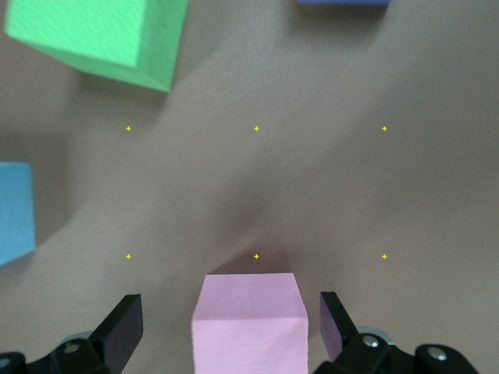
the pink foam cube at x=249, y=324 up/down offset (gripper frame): 0.5in down
